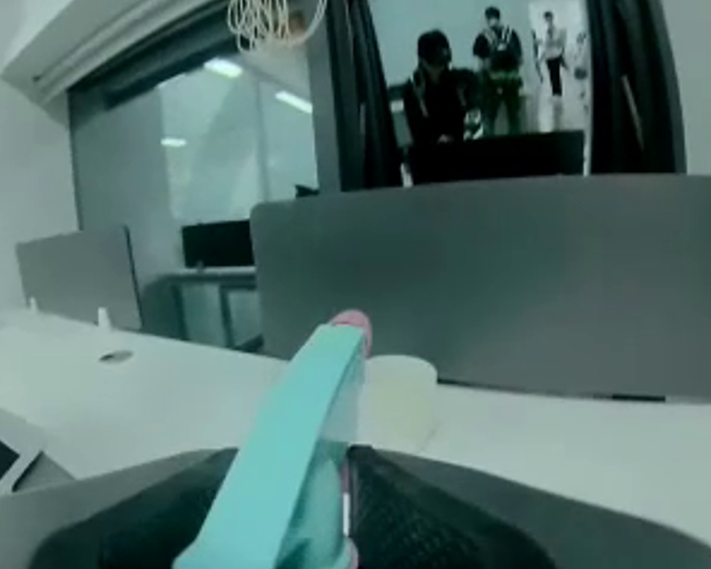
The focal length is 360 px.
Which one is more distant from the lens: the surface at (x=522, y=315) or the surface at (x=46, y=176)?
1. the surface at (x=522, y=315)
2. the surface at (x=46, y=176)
2. the surface at (x=46, y=176)

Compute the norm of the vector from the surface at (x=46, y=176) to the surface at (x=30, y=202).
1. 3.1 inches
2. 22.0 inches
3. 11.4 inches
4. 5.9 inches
4. 5.9 inches

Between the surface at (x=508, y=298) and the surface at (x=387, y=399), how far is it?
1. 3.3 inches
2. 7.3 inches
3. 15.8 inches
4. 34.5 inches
2. 7.3 inches

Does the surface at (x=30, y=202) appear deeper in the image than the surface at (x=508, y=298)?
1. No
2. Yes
2. Yes

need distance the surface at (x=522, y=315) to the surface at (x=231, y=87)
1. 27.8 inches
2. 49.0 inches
2. 49.0 inches

